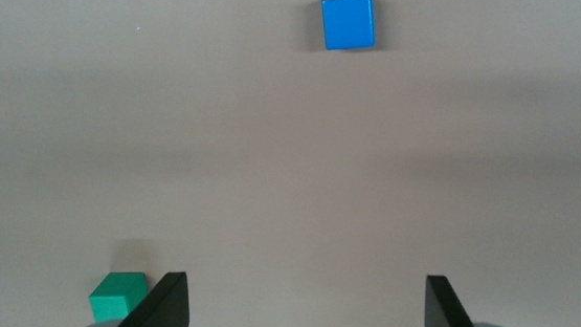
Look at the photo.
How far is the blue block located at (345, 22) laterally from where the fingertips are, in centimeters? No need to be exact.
right: 2 cm

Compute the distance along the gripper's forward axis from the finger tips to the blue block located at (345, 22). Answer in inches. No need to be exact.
10 in

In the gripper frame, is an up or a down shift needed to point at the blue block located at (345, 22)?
up

